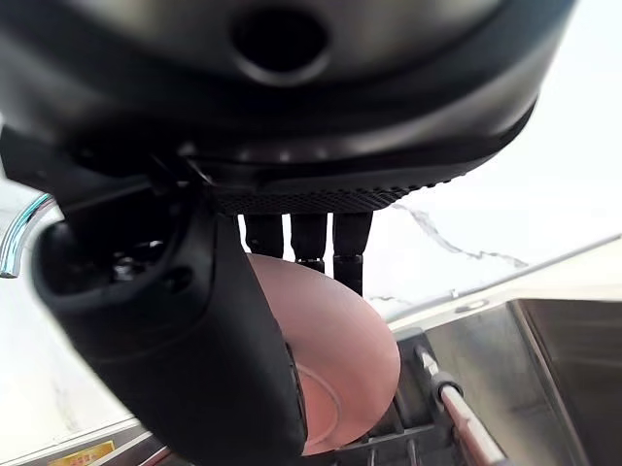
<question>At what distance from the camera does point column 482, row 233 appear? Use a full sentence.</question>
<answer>Along the camera's viewing axis, point column 482, row 233 is 407 mm out.</answer>
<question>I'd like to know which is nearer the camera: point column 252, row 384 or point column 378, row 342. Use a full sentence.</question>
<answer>Depth-wise, of point column 252, row 384 and point column 378, row 342, the nearer is point column 252, row 384.</answer>
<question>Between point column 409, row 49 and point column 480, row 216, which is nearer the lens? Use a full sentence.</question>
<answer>Of point column 480, row 216 and point column 409, row 49, the shallower in depth is point column 409, row 49.</answer>
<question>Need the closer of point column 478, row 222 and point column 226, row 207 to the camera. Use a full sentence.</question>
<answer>Of the two, point column 478, row 222 and point column 226, row 207, the one nearest the camera is point column 226, row 207.</answer>
